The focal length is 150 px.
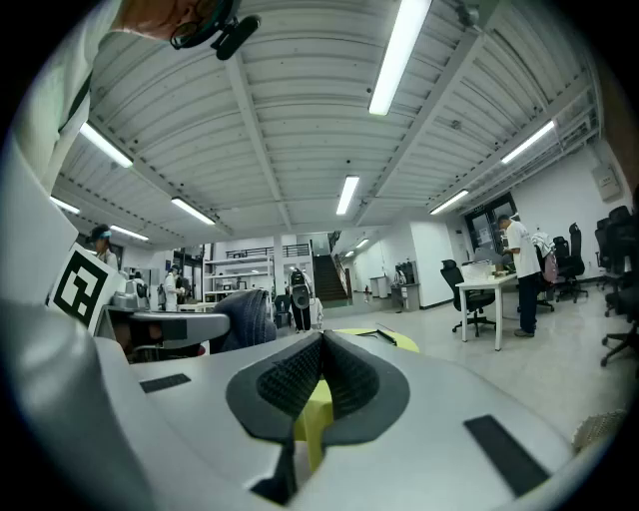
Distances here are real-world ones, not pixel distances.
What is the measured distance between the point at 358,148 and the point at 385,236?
11.497ft

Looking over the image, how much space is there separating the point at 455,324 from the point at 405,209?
3.228m

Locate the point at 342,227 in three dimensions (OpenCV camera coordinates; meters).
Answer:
(0.600, -0.983, 4.508)

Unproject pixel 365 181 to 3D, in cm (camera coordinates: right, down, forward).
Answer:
(86.3, -158.4, 279.5)

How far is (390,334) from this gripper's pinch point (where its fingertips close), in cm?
72.8

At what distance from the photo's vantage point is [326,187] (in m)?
2.911

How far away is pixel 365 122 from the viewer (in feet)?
5.100

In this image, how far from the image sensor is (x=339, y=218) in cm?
438.0

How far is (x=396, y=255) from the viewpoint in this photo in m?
4.503

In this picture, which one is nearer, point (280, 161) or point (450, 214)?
point (280, 161)

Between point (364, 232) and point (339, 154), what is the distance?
3260 millimetres

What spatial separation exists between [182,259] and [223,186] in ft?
14.733

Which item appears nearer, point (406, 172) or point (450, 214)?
point (406, 172)

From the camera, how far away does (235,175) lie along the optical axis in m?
2.224

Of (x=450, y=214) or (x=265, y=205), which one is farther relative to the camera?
(x=450, y=214)

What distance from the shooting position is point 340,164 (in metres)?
2.328

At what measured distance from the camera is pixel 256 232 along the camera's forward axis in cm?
434.9

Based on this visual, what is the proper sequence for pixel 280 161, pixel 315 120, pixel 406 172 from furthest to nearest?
pixel 406 172
pixel 280 161
pixel 315 120

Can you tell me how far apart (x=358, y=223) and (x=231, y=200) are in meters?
3.386

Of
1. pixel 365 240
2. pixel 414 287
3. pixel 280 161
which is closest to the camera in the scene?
pixel 280 161

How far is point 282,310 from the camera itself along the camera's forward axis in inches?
147.74

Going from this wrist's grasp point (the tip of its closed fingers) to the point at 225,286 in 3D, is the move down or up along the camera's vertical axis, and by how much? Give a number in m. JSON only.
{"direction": "down", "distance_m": 0.706}

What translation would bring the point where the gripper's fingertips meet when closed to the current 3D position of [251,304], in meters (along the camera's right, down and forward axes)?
(-0.088, 0.007, 0.077)

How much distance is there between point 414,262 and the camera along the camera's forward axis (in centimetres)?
371.3

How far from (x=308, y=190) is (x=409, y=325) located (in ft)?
11.072

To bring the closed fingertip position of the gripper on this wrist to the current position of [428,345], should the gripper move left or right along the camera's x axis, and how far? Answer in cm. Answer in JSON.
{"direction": "right", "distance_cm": 141.6}

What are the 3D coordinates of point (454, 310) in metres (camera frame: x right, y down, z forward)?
(2.928, 1.149, 2.637)
